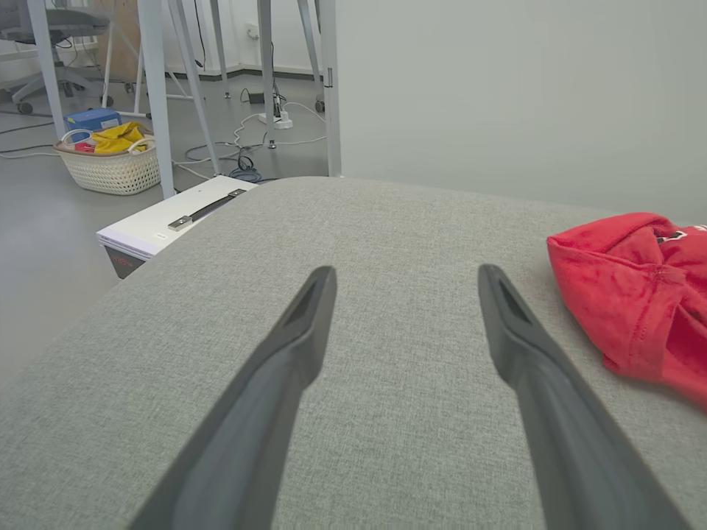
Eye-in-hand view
Q1. How far back from the lens is point [356, 412]?
Options: 21.6 centimeters | 39.7 centimeters
A1. 21.6 centimeters

Q2. In terms of distance from the camera, does point [127, 33] exceed point [458, 288]?
Options: Yes | No
A2. Yes

Q3. Depth estimate for point [238, 229], please.
Options: 22.2 centimeters | 39.9 centimeters
A3. 39.9 centimeters

Q4. please estimate depth for point [26, 179]
Options: 223.4 centimeters | 148.6 centimeters | 335.7 centimeters
A4. 148.6 centimeters

